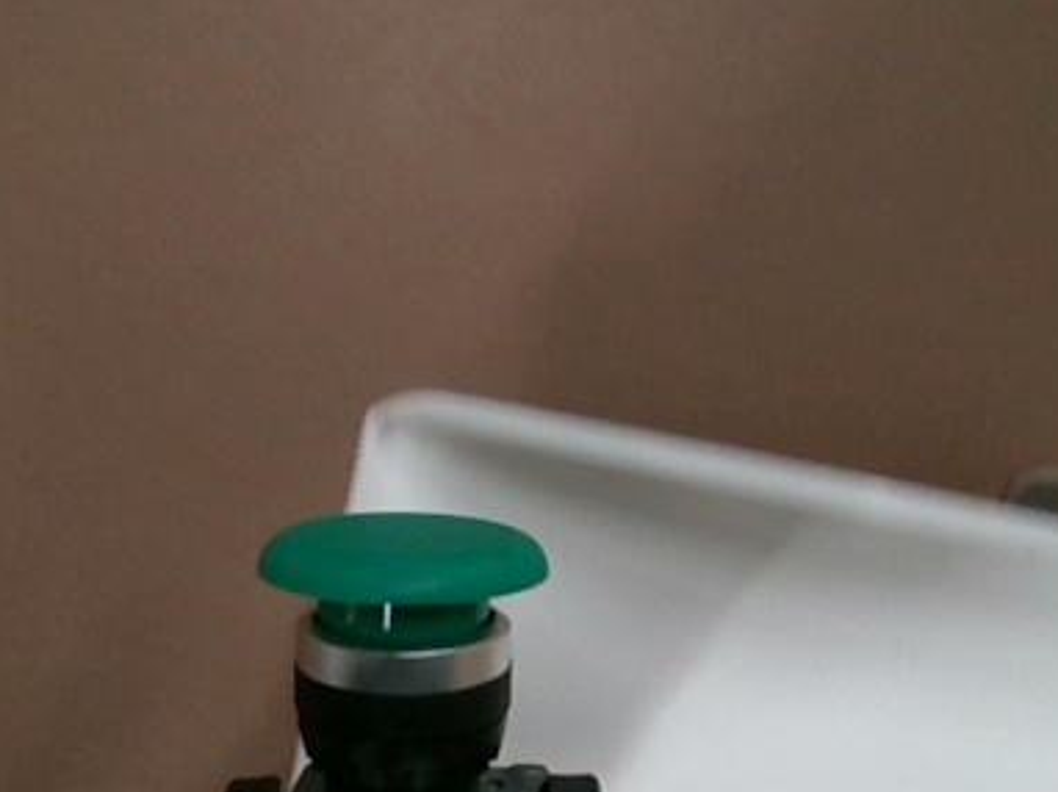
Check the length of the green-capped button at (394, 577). 3.4cm.
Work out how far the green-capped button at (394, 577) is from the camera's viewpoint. 13.2cm.
